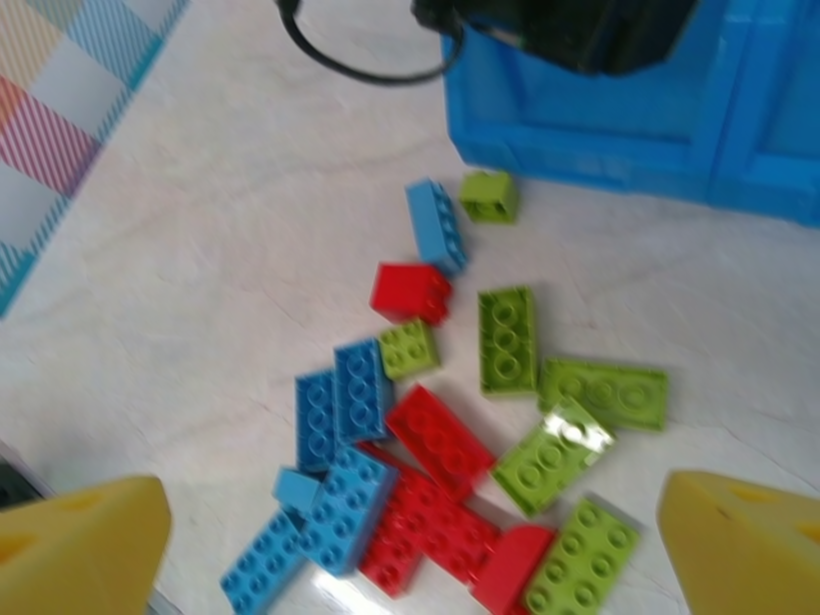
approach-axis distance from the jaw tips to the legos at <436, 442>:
16 cm
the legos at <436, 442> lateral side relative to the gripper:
right
